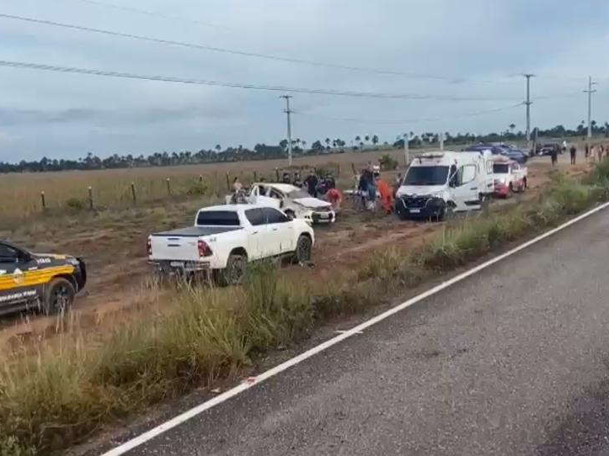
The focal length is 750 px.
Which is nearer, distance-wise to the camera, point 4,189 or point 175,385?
point 175,385

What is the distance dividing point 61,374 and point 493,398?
11.4 feet

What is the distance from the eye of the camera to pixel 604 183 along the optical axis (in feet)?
92.0

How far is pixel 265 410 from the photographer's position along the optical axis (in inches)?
234

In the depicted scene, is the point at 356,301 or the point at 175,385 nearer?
the point at 175,385

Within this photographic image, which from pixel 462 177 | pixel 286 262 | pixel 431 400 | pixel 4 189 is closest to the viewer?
pixel 431 400

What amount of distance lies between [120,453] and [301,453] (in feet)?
4.11

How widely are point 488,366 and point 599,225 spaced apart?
12.3m

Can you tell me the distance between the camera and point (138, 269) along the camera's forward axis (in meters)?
18.4

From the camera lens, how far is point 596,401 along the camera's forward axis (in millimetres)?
5760

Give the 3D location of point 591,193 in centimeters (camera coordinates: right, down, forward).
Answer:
(948, -115, 2442)

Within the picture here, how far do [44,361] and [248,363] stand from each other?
1.94 m

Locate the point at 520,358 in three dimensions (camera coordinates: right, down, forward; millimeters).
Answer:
(2047, 1243, 7039)

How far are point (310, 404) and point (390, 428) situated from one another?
856mm

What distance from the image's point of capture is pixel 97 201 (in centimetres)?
3919

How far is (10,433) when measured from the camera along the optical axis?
17.5 ft

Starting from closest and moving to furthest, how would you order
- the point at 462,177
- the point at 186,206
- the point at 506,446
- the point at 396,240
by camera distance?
1. the point at 506,446
2. the point at 396,240
3. the point at 462,177
4. the point at 186,206

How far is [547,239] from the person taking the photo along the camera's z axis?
52.6 feet

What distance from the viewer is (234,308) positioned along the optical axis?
836 centimetres

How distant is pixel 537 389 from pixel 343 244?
612 inches

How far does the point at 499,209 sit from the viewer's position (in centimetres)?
2398

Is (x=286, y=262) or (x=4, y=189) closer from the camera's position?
(x=286, y=262)

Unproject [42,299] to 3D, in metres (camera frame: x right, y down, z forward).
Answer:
(-4.50, 1.22, 12.94)
